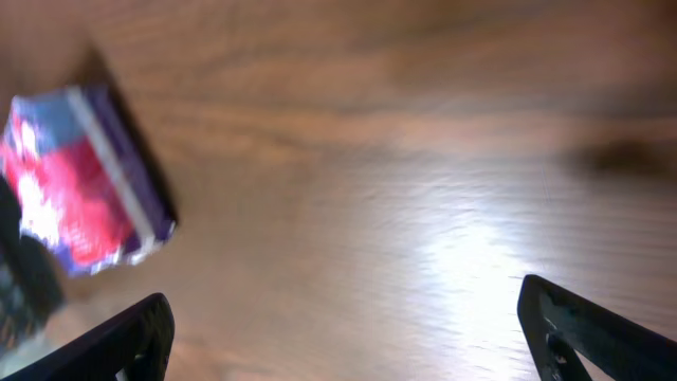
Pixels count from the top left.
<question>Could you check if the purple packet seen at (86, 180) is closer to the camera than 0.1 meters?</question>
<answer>No</answer>
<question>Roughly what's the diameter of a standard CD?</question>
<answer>About 12 cm</answer>
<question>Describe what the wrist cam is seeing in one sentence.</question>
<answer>A blurry view of a brown wood-grain surface with a shiny, colourful packet at the left, part of a dark object at the left edge, and black gripper fingers at the bottom corners.</answer>
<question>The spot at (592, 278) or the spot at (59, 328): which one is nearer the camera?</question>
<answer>The spot at (592, 278)</answer>
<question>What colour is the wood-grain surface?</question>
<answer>The surface is brown.</answer>
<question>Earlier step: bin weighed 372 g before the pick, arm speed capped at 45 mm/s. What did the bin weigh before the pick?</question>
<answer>The bin weighed 372 g before the pick.</answer>
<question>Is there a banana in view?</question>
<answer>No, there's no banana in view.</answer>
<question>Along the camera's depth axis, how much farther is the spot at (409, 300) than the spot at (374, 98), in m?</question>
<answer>~0.028 meters</answer>
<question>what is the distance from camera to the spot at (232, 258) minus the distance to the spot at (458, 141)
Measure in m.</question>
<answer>~0.114 meters</answer>
